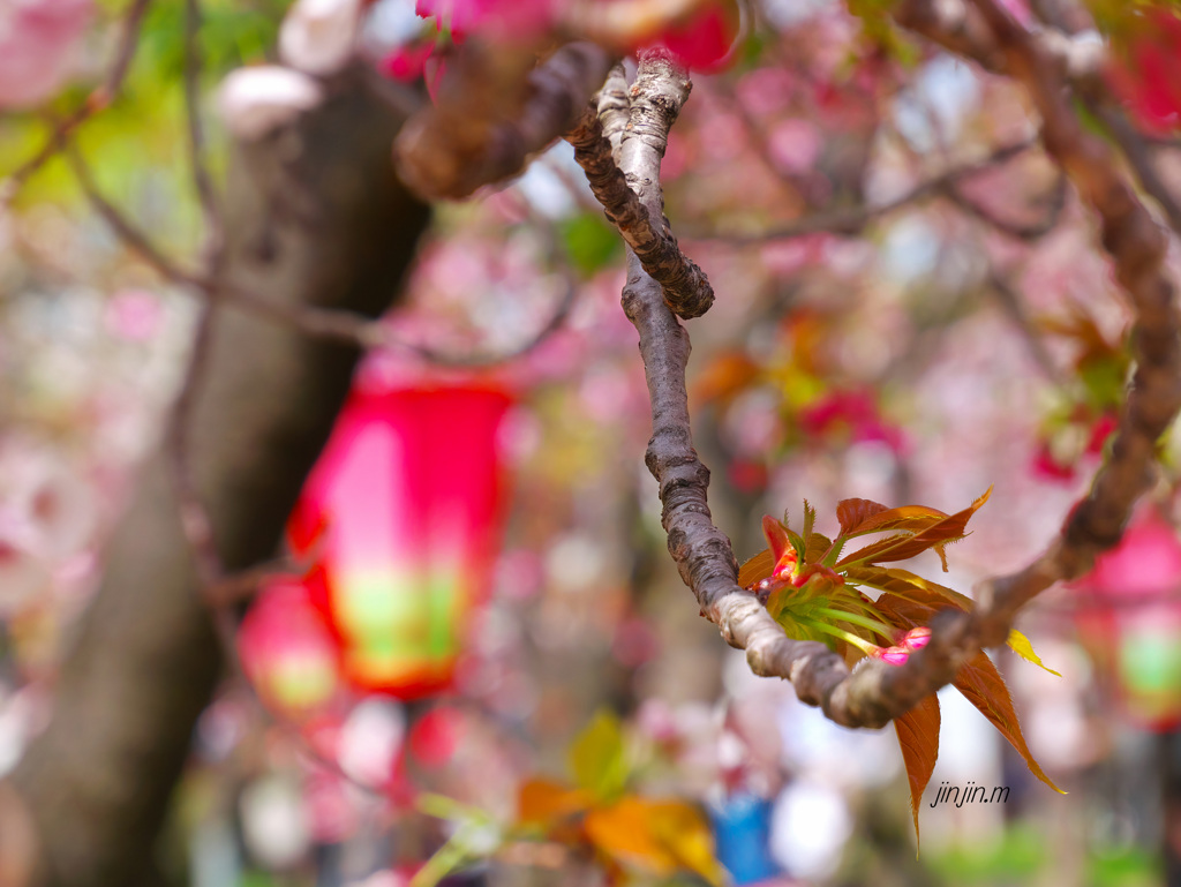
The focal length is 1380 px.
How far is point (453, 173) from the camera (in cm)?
25.4
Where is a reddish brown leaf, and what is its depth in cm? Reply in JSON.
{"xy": [918, 539], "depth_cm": 37.0}
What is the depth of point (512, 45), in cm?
25.1
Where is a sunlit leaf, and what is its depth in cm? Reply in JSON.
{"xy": [969, 676], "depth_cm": 34.6}
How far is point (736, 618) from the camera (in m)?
0.318
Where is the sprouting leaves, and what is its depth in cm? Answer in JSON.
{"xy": [882, 619], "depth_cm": 37.2}
